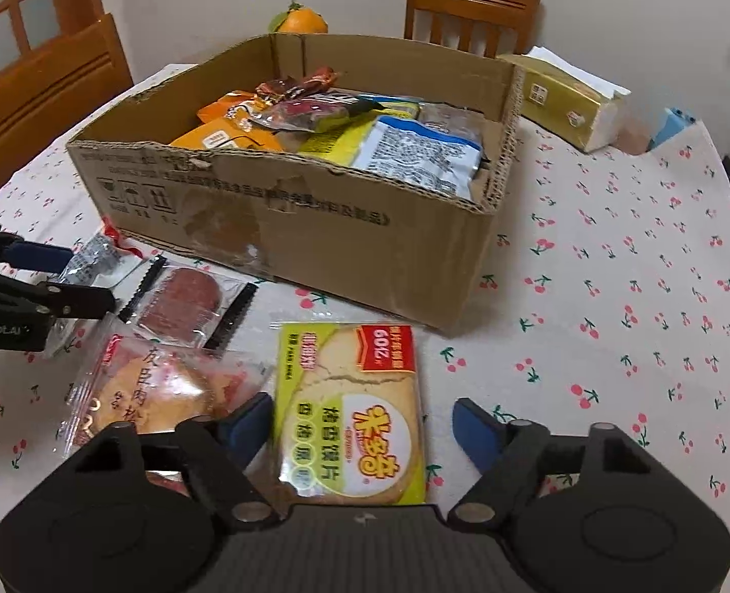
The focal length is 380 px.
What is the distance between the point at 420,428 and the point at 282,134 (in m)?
0.191

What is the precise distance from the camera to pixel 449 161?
0.224 meters

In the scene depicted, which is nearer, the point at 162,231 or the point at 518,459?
the point at 518,459

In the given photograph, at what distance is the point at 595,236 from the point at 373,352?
0.635 ft

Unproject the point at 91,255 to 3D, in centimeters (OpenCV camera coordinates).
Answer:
(-17.0, -2.8, 19.0)

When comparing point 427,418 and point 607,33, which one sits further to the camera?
point 607,33

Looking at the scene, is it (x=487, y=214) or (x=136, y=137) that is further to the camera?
(x=136, y=137)

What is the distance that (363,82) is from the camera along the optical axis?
32.9 cm

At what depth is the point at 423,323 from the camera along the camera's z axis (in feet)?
0.609

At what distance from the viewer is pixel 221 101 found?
276mm

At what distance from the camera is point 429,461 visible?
0.144 metres

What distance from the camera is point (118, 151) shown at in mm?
156

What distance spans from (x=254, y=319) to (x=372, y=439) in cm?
8.9

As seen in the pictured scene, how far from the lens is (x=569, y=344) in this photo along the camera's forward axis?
0.180 metres

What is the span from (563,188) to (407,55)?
18.2 cm

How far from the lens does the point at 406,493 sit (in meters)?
0.122

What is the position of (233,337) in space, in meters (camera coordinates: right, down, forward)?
(-0.065, 0.020, 0.178)
